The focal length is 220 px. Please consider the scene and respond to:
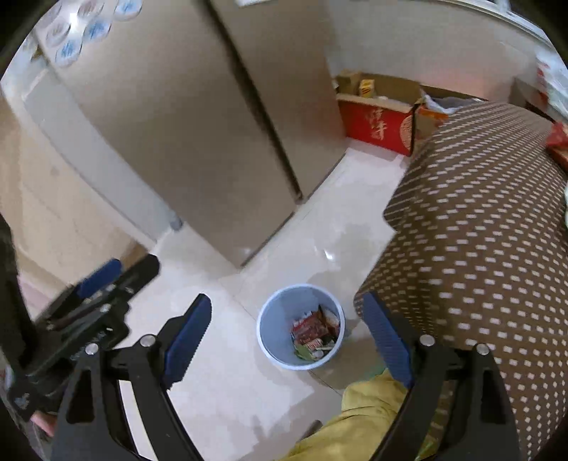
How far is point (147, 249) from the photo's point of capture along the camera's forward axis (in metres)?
1.413

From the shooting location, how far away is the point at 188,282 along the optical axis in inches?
42.64

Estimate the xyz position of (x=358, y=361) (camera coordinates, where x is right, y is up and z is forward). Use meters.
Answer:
(0.256, -0.439, 0.650)

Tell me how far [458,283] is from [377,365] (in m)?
0.701

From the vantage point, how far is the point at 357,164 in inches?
44.87

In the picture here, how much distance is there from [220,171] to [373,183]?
2.493 ft

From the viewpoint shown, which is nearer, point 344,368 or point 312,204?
point 344,368

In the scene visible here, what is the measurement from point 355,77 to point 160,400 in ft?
4.440

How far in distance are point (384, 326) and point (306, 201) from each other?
1048 millimetres

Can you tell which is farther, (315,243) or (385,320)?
(315,243)

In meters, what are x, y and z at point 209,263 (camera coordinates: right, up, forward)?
(-0.399, -0.138, 1.100)

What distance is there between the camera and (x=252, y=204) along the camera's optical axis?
0.863 metres

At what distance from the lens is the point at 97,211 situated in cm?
93.2

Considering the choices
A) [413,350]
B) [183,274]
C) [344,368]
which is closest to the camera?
[413,350]

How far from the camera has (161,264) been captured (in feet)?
4.034

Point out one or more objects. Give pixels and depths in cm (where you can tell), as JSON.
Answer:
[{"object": "brown dotted cloth", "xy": [479, 248]}, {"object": "wrappers", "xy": [314, 332], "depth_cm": 69.5}]

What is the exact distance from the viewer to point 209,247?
1.156 m

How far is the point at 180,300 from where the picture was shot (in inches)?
40.91
